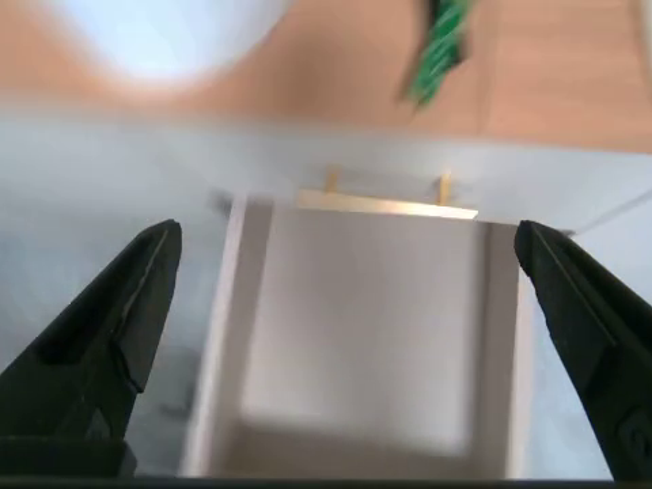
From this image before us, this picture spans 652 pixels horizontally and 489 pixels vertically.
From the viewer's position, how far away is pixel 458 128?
240mm

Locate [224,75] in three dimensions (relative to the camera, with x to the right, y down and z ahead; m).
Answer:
(-0.059, -0.098, 0.257)

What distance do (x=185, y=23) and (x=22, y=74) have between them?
5.09 inches

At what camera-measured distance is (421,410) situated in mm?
612

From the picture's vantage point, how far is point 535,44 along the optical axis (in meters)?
0.245

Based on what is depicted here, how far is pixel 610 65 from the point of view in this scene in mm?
237

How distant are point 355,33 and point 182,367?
35.55 inches

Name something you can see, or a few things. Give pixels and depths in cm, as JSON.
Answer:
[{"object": "open drawer", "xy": [361, 340], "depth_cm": 63.7}]

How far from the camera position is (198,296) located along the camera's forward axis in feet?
3.317

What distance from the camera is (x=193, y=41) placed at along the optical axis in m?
0.233

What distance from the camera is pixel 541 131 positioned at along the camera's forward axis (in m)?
0.236

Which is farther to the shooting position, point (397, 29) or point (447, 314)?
point (447, 314)

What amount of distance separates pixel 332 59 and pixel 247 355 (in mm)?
476

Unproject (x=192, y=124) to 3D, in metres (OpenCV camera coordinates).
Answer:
(-0.078, -0.070, 0.256)

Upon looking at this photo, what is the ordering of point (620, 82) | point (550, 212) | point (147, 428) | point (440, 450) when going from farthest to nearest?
point (147, 428), point (440, 450), point (550, 212), point (620, 82)

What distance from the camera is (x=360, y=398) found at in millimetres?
624

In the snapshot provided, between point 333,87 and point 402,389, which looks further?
point 402,389

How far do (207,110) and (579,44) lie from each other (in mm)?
209
